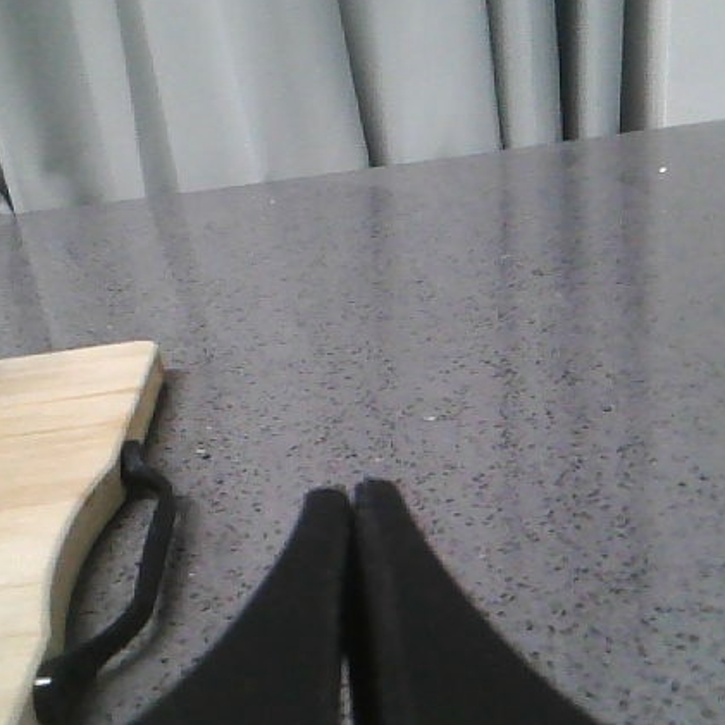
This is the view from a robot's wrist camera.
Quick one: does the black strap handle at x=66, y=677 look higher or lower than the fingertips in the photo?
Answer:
The black strap handle at x=66, y=677 is lower in the photo.
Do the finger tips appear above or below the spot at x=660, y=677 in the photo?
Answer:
The finger tips appear above the spot at x=660, y=677 in the photo.
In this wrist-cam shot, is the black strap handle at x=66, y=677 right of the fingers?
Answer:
No
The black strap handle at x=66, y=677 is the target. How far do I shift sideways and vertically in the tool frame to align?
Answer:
The gripper should go 7.0 centimetres left and 8.0 centimetres down.
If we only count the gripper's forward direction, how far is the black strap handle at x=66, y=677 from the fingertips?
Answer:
About 6.1 centimetres along the axis.
